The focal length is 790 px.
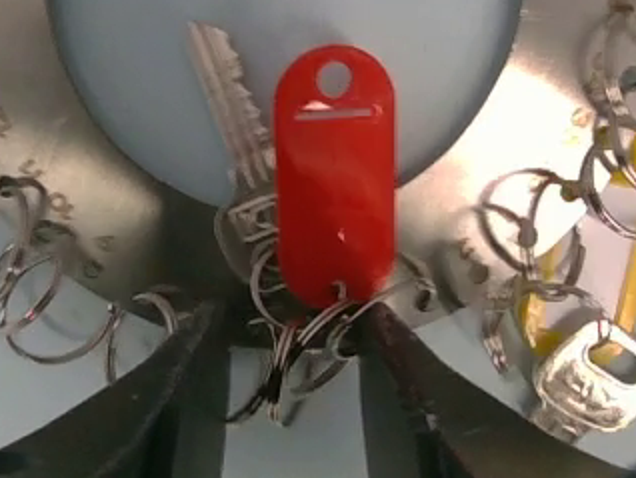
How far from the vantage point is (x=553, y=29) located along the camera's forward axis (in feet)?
0.489

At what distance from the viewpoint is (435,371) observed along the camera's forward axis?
0.352 feet

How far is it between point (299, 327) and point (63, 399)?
55 mm

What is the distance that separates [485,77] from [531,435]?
84 millimetres

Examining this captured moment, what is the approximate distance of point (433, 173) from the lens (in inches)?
6.05

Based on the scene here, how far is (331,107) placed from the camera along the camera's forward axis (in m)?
0.136

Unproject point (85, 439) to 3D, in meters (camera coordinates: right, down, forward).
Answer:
(-0.025, 0.022, 0.084)

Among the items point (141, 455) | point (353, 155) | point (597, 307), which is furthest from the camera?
point (597, 307)

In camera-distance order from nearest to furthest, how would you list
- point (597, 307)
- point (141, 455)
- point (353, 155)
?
point (141, 455) → point (353, 155) → point (597, 307)

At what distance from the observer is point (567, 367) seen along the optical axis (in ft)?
0.529

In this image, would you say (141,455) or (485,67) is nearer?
(141,455)

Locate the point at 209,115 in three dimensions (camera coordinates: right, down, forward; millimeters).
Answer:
(-22, -24, 154)

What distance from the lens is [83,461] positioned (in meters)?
0.077

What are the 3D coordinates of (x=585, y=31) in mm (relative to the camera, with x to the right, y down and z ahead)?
(51, -40, 149)

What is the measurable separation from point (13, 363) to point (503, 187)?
108 mm

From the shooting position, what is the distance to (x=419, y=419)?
0.295ft

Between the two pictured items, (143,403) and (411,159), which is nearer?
(143,403)

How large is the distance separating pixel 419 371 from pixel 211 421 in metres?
0.035

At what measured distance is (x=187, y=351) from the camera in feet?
0.377

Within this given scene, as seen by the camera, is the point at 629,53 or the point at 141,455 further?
the point at 629,53

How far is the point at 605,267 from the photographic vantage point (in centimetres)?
15.8

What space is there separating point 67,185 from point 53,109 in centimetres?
1.5
